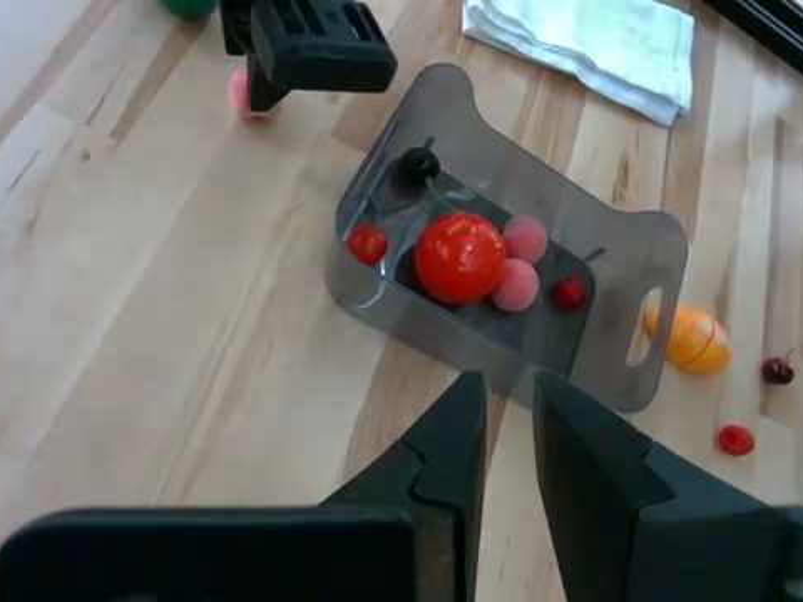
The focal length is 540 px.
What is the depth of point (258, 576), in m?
0.036
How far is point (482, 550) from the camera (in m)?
0.317
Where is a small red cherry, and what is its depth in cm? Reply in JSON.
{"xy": [567, 291], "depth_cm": 37.6}
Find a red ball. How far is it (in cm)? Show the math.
Pixel: (459, 256)
Endpoints: (415, 258), (506, 258)
Size in pixels = 506 - 415 = 91 px
Real size ≈ 5.4 cm
Distance = focal length × real size / size in pixels = 540 × 5.4 / 91 = 32.0 cm
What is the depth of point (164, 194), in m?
0.300
